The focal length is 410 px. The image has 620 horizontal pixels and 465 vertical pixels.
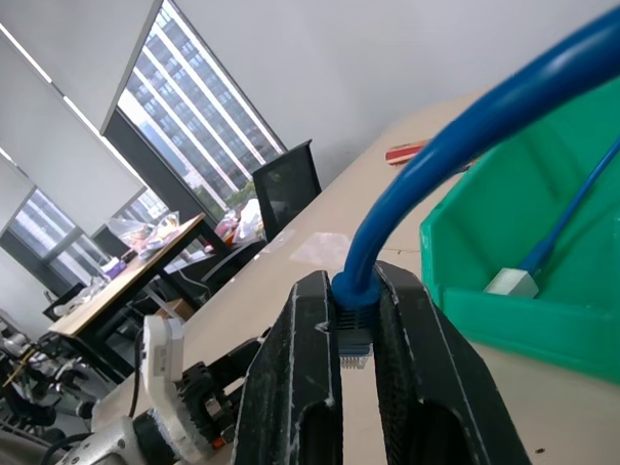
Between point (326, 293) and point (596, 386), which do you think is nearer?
point (326, 293)

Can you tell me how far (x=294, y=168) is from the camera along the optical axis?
111.5cm

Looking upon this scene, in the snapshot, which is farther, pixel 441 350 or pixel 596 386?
pixel 596 386

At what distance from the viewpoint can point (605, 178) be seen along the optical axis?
26.9cm

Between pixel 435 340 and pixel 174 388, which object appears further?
pixel 174 388

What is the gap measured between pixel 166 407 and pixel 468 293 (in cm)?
22.8

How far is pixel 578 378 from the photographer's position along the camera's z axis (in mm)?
190

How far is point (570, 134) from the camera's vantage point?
270 mm

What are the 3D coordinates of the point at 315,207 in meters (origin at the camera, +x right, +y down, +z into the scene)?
(0.009, -0.045, 0.729)

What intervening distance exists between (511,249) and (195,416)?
0.840ft

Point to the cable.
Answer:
(480, 113)

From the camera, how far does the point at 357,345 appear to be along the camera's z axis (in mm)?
89

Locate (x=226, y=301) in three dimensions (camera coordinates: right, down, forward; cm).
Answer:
(-13.0, 10.9, 63.2)

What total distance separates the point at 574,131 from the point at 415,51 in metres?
0.672

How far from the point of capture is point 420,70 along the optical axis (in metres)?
0.880

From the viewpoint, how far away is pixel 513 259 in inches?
9.90

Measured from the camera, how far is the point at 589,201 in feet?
0.876

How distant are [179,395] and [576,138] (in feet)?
1.106
